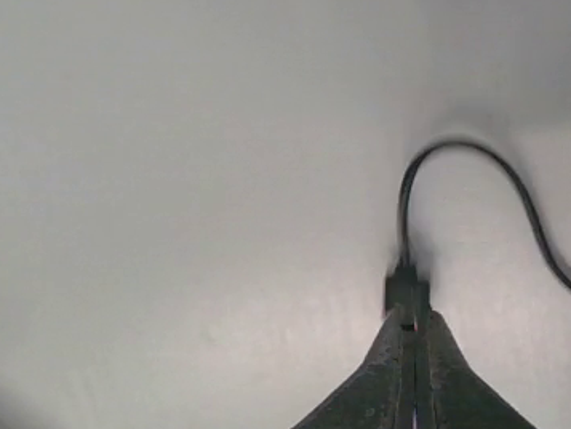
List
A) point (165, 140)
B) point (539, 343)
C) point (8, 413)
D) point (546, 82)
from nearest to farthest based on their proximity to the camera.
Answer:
1. point (546, 82)
2. point (539, 343)
3. point (165, 140)
4. point (8, 413)

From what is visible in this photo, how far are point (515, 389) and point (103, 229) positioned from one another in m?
0.14

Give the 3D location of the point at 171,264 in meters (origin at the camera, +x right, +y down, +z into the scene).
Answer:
(-0.035, 0.016, 0.233)

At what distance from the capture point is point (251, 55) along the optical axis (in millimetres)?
199

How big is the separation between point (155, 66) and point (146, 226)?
0.167 feet

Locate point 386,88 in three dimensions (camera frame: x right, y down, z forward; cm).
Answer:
(2.8, -3.4, 18.8)

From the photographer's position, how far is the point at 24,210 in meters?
0.24

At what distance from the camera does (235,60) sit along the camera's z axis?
0.20m

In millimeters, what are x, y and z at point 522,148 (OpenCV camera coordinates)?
(64, -18, 180)

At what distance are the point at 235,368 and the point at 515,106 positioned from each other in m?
0.13

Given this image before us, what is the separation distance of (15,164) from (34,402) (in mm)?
93

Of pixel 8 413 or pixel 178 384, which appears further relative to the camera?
pixel 8 413

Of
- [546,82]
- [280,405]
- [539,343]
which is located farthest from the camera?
[280,405]

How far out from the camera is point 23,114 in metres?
0.23

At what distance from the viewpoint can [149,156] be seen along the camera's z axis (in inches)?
8.72

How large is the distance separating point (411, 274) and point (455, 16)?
74mm

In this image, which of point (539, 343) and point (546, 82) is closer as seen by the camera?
point (546, 82)

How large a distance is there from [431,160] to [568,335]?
67mm

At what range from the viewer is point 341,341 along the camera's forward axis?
0.22m

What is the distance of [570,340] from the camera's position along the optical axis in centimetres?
19.3

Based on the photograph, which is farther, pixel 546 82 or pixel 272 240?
pixel 272 240

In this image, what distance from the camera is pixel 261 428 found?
244 millimetres

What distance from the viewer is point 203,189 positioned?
0.718ft
